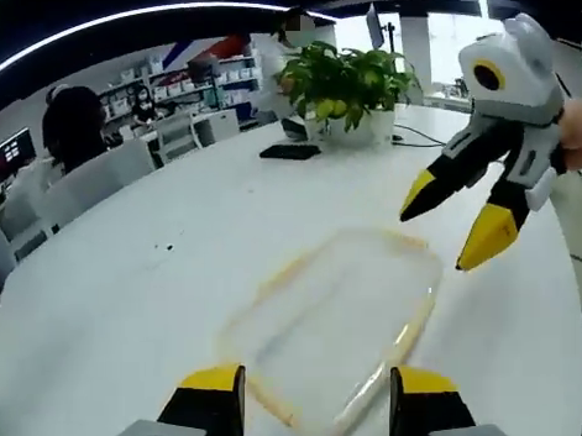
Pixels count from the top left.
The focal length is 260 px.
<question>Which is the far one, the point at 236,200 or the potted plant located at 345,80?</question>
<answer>It's the potted plant located at 345,80.</answer>
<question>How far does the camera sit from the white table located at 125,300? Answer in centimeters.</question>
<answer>It's about 29.8 cm away.</answer>
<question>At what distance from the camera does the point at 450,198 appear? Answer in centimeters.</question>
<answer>Estimated at 40.9 cm.</answer>
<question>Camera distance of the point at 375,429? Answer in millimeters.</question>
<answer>Close to 136 mm.</answer>
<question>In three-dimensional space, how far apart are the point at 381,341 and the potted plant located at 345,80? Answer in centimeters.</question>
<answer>The distance is about 61.5 cm.</answer>
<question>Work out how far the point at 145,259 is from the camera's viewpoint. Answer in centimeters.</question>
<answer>Its depth is about 37.8 cm.</answer>
